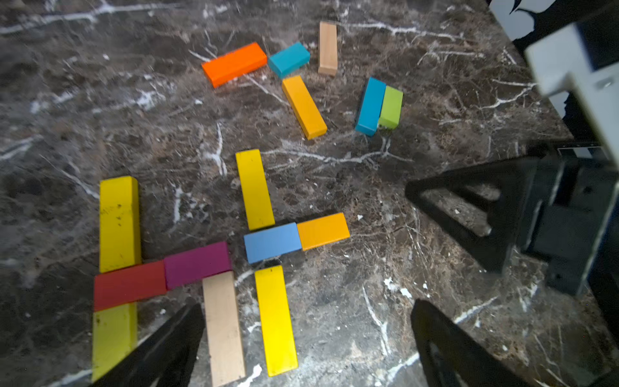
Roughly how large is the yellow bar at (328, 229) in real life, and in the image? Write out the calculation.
Actual size ≈ 5.9 cm
Endpoints: (300, 237), (347, 225)
Size in the image = √((347 − 300)² + (237 − 225)²) = 49 px
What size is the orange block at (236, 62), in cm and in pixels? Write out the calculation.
Actual size ≈ 8.9 cm
Endpoints: (207, 76), (262, 51)
Size in the image = √((262 − 207)² + (76 − 51)²) = 60 px
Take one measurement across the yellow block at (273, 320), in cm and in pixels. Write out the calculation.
Actual size ≈ 2.9 cm
Endpoints: (261, 323), (290, 318)
Size in the image = √((290 − 261)² + (323 − 318)²) = 29 px
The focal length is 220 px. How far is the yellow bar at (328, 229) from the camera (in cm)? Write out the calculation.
Depth = focal length × actual size / size in the image = 220 × 5.9 / 49 = 26.5 cm
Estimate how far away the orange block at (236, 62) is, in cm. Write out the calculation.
Depth = focal length × actual size / size in the image = 220 × 8.9 / 60 = 32.6 cm
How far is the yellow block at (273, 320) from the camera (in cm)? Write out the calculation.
Depth = focal length × actual size / size in the image = 220 × 2.9 / 29 = 22.0 cm
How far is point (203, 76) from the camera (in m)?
0.310
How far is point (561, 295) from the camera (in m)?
0.299
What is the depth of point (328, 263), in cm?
25.9
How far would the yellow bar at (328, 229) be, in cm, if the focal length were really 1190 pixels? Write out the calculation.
Depth = focal length × actual size / size in the image = 1190 × 5.9 / 49 = 143.3 cm
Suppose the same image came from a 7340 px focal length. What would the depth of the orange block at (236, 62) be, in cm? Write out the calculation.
Depth = focal length × actual size / size in the image = 7340 × 8.9 / 60 = 1088.8 cm
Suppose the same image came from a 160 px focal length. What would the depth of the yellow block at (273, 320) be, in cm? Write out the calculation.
Depth = focal length × actual size / size in the image = 160 × 2.9 / 29 = 16.0 cm
